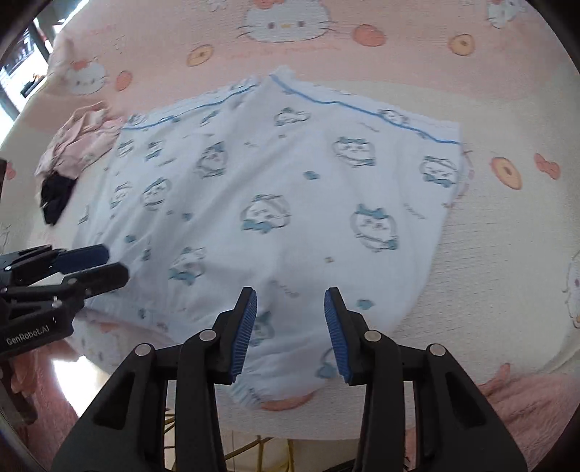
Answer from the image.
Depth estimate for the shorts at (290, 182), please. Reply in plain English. The shorts at (290, 182) sits about 199 mm away.
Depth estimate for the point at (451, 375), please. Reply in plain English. The point at (451, 375) sits about 52 mm away.
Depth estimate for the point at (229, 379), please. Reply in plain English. The point at (229, 379) sits about 66 mm away.
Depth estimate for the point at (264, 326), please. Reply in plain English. The point at (264, 326) sits about 152 mm away.
